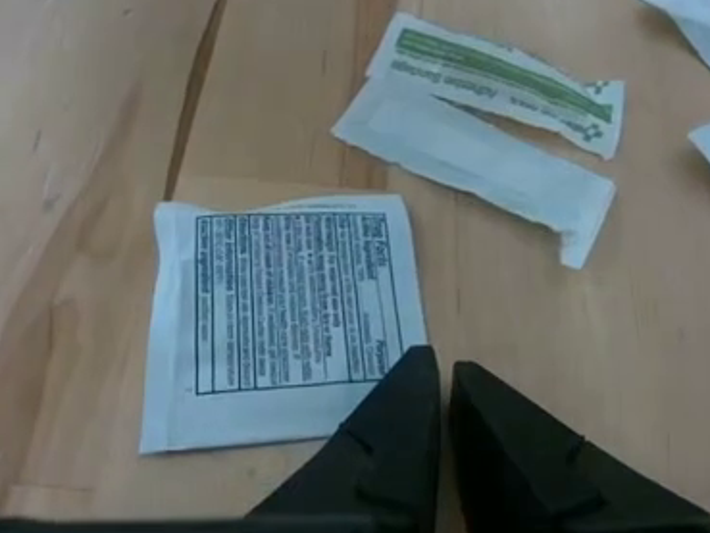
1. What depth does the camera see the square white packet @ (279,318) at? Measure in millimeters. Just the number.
96
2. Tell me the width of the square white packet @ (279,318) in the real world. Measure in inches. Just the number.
1.6
